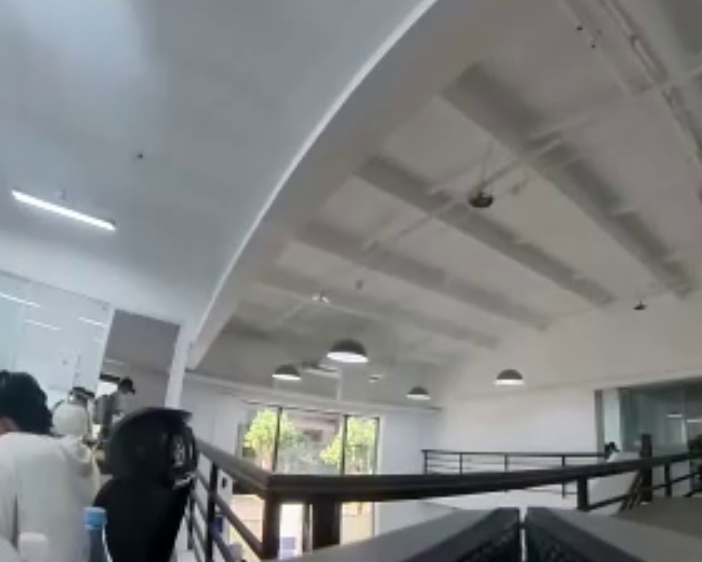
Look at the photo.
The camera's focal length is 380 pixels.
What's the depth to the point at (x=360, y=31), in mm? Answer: 2530
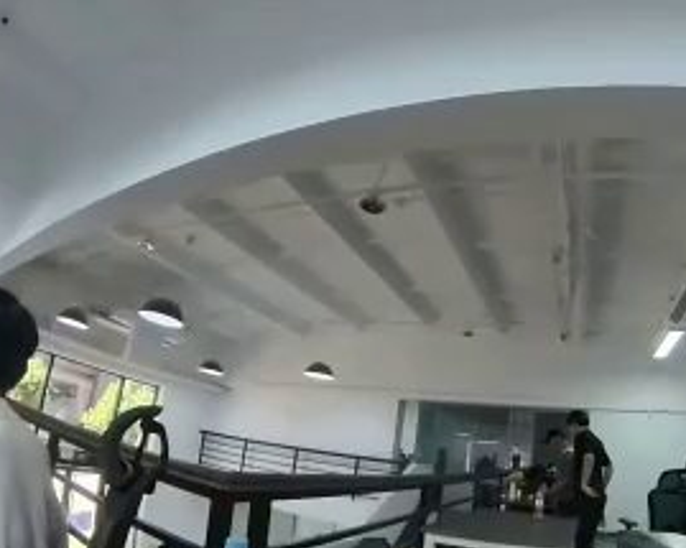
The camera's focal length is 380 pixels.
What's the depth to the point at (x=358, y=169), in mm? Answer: 3934
